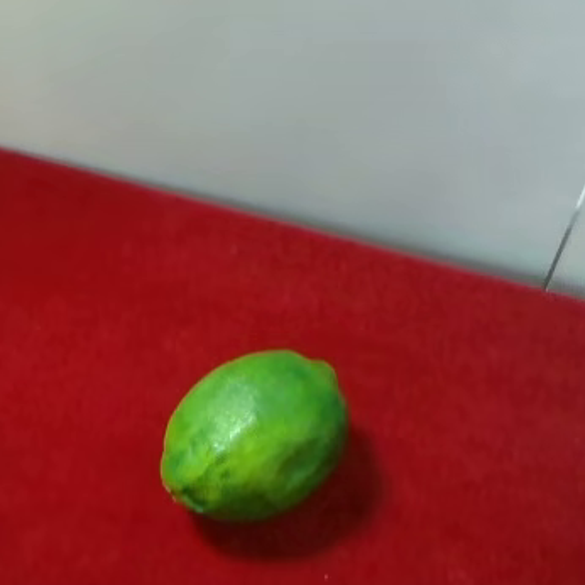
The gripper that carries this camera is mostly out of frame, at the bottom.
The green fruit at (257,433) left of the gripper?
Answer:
No.
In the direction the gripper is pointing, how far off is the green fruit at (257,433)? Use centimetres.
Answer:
26.2 centimetres.
